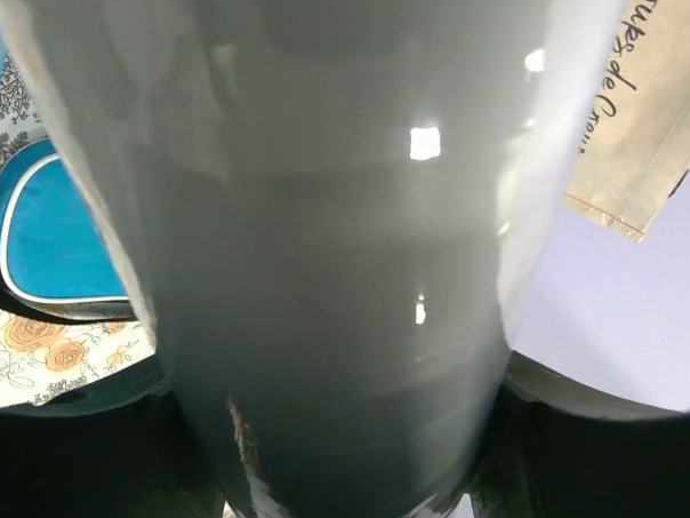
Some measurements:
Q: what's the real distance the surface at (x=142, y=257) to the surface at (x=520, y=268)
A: about 5.5 centimetres
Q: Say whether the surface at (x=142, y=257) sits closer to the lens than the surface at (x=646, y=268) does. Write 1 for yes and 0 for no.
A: 1
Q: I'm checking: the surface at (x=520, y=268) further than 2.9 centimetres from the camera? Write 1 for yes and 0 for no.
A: 1
